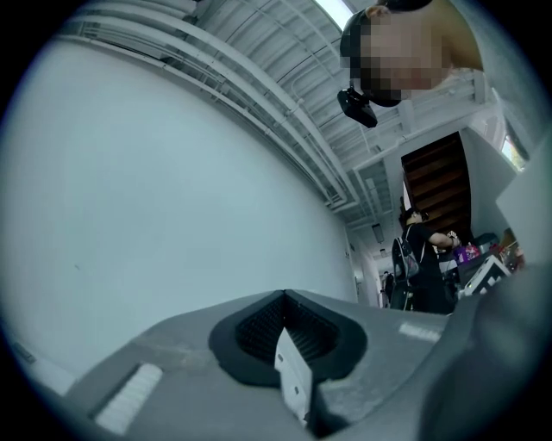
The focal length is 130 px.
- Pixel (260, 161) — depth?
- Close to 43.2 inches.
- Please compute the straight-line distance between pixel (276, 209) and pixel (334, 132).
- That's roughly 51.7 inches.
- Measure pixel (260, 161) to pixel (202, 199), straight line.
- The distance is about 27.9 inches.
- Give the depth of pixel (334, 132) relative to the camera.
- The depth is 53.6 inches.
- How far away does pixel (393, 173) sit from the point where this was shot?
- 59.7 inches or so.
- Tell me which of pixel (276, 209) and pixel (319, 130) sits nearer to the lens.
- Should be pixel (276, 209).
